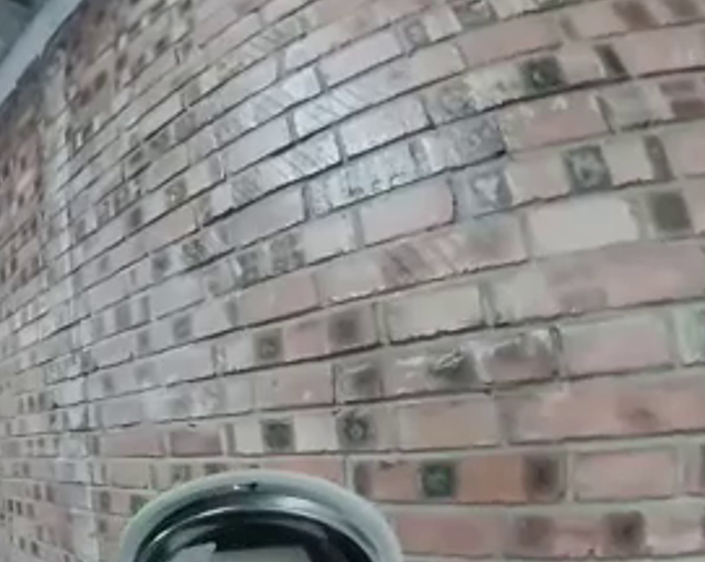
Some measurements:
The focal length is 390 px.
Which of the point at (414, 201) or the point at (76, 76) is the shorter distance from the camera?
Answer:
point at (414, 201)
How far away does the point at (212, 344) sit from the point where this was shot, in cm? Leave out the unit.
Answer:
56.3
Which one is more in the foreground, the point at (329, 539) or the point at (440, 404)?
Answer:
point at (329, 539)
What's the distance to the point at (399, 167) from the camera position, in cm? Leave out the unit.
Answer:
52.4
